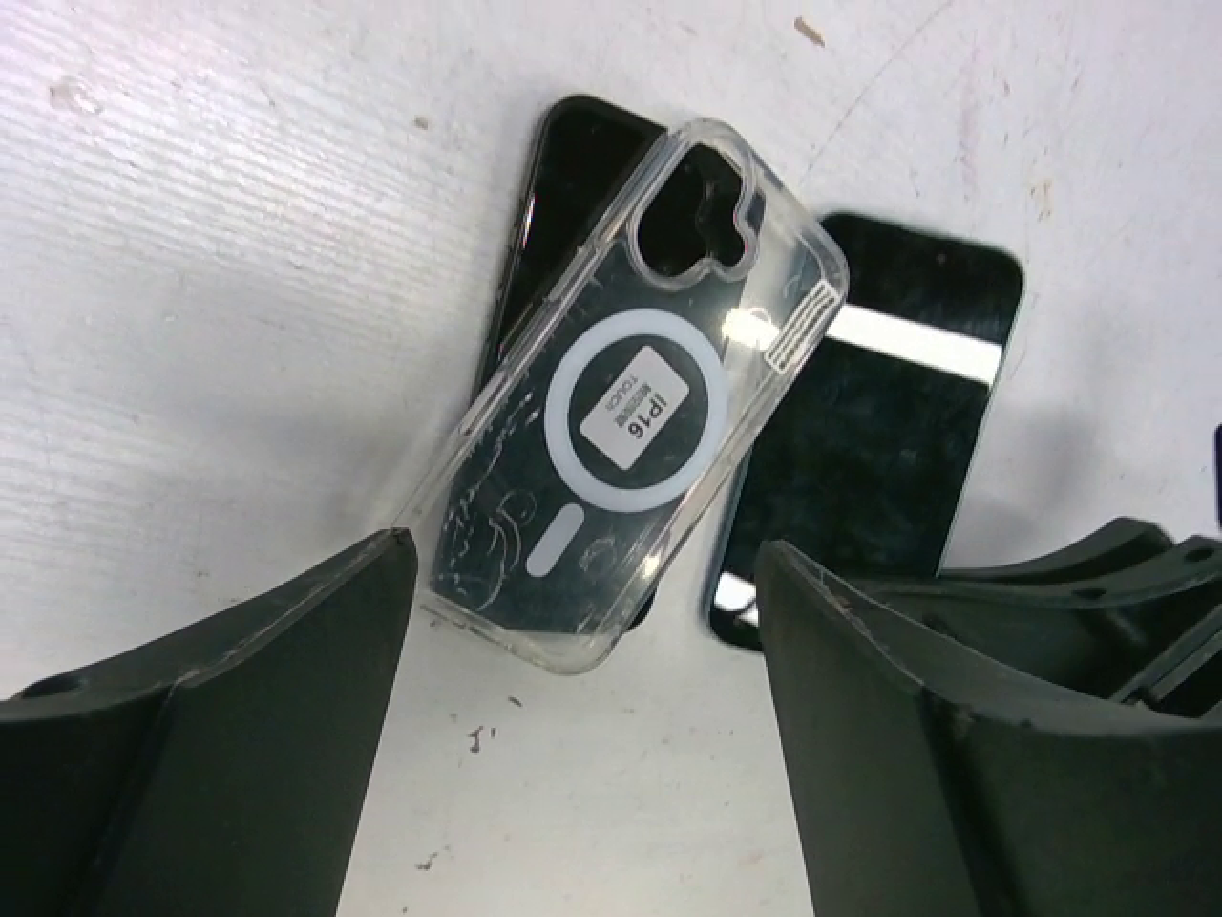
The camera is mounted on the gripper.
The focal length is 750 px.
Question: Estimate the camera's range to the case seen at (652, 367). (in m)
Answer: roughly 0.207 m

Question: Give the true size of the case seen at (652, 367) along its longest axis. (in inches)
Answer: roughly 6.0 in

